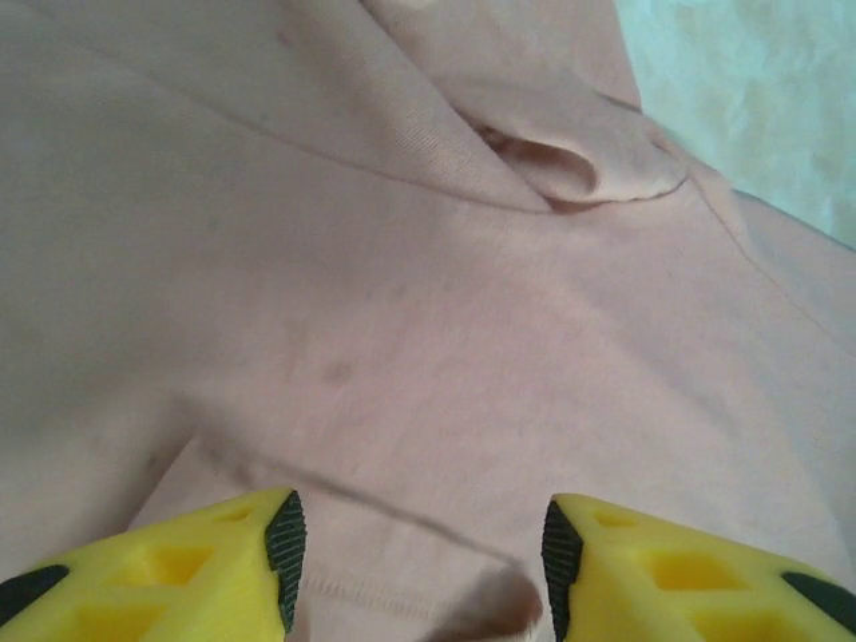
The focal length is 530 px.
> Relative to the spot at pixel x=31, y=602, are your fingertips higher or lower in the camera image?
Higher
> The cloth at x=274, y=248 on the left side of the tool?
Yes
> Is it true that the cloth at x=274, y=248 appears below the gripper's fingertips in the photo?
No
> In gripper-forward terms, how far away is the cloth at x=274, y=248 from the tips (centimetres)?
5.2 cm
